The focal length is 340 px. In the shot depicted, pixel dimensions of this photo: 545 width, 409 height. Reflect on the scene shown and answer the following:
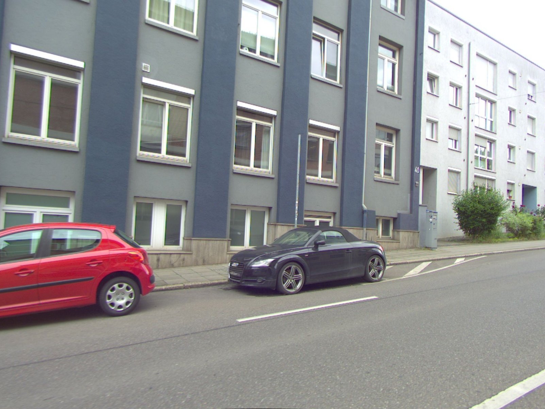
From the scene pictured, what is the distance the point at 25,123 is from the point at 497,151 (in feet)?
95.2

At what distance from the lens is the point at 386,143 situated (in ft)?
50.3

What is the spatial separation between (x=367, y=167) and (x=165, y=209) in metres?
8.48

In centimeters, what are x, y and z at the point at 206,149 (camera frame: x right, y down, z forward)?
(-201, -162, 1023)

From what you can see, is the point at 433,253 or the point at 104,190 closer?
the point at 104,190

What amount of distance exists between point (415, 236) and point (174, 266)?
36.4 feet

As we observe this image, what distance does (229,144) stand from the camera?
10.8 metres

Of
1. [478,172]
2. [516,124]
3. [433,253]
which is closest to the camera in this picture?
[433,253]

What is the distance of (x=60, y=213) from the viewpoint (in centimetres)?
856

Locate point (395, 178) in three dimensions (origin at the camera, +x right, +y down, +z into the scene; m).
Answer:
(5.53, -1.14, 15.28)

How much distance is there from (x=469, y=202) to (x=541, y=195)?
50.7 ft

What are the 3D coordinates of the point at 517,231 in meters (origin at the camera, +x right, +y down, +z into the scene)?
(15.59, 1.66, 21.79)

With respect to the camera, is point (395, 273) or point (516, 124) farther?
point (516, 124)

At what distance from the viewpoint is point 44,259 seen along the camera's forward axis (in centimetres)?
481

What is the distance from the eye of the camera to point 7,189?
7978mm

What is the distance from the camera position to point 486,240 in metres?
18.4

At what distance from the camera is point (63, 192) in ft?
28.2

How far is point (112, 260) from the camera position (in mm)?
5249

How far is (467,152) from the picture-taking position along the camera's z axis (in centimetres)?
2303

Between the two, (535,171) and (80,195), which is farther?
(535,171)

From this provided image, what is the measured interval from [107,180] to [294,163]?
20.0ft

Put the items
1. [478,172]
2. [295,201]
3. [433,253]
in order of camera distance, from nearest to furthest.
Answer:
[295,201] < [433,253] < [478,172]

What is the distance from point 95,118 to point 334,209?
873 cm
